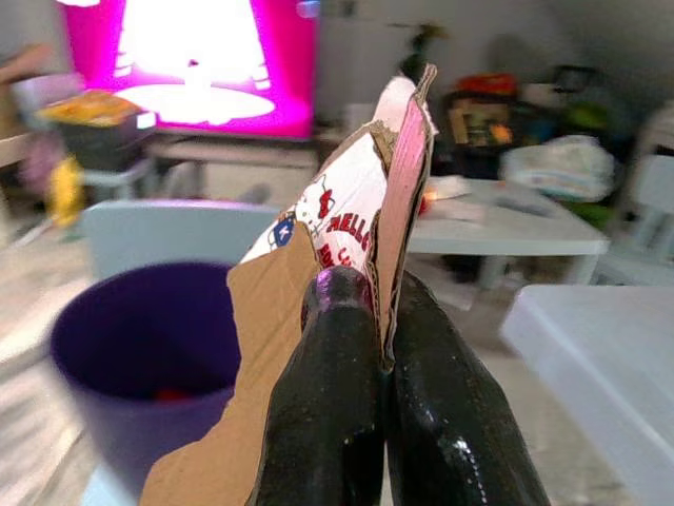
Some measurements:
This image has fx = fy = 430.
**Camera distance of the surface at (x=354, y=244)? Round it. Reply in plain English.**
Looking through the camera, the surface at (x=354, y=244) is about 13 centimetres away.

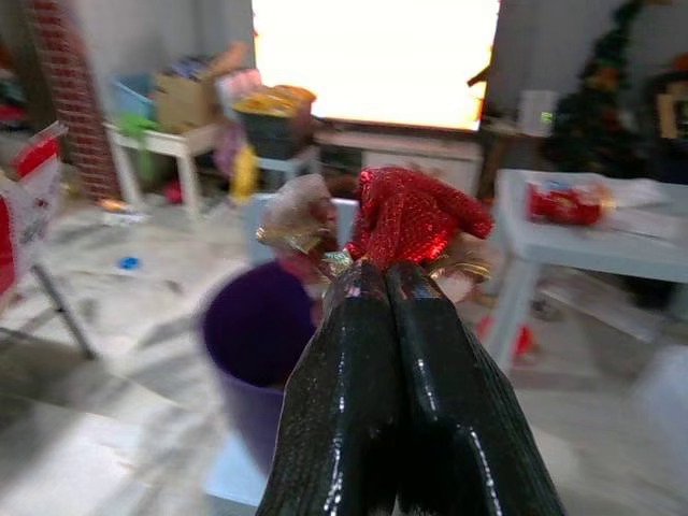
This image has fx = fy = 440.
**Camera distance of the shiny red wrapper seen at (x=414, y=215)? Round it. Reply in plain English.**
Looking through the camera, the shiny red wrapper seen at (x=414, y=215) is about 12 centimetres away.

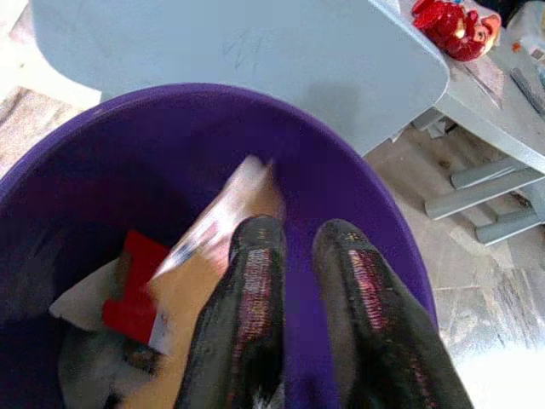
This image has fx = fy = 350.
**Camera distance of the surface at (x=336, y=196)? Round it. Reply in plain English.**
Looking through the camera, the surface at (x=336, y=196) is about 31 centimetres away.

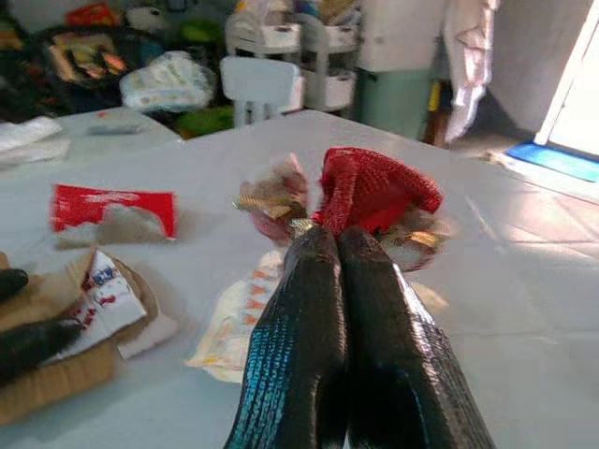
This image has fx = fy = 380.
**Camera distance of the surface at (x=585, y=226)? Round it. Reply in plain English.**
Looking through the camera, the surface at (x=585, y=226) is about 43 centimetres away.

